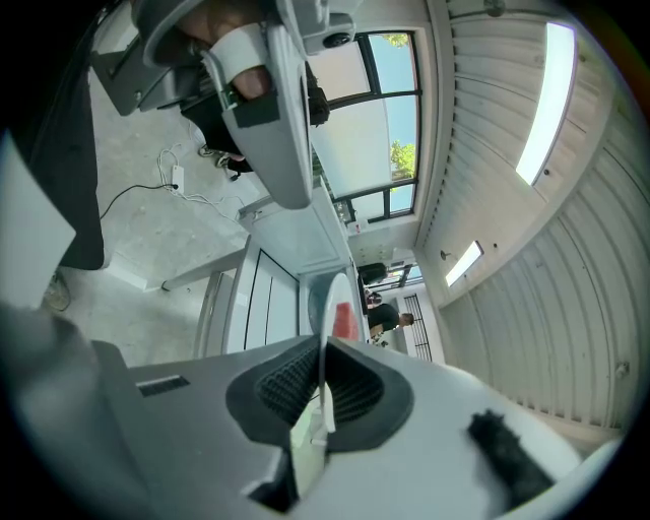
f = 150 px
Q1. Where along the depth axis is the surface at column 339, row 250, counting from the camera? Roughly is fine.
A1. 51cm

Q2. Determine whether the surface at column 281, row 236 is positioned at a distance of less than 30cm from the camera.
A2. nope

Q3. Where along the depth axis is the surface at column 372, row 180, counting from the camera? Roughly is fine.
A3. 262cm

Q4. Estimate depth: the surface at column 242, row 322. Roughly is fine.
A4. 32cm

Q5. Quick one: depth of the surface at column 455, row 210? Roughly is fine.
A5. 209cm

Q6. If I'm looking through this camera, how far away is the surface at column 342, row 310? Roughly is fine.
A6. 15cm

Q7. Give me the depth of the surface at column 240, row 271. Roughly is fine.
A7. 36cm

